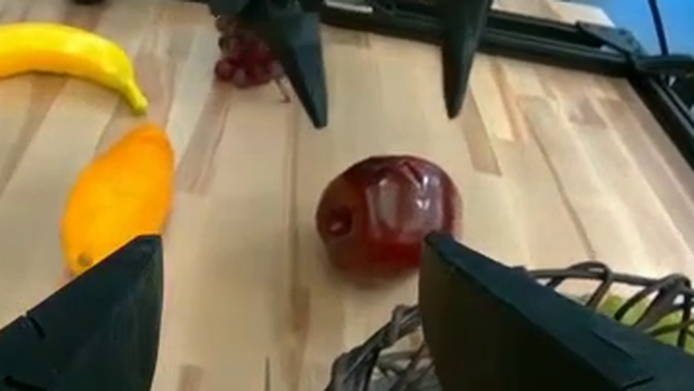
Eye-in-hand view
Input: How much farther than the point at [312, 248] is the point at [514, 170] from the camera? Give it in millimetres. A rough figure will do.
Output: About 119 mm further away.
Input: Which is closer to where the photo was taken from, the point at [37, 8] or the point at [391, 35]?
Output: That's the point at [37, 8].
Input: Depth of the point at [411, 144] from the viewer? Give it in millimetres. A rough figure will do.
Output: That's 517 mm.
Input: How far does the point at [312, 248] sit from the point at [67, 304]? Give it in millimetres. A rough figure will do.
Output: The distance is about 333 mm.
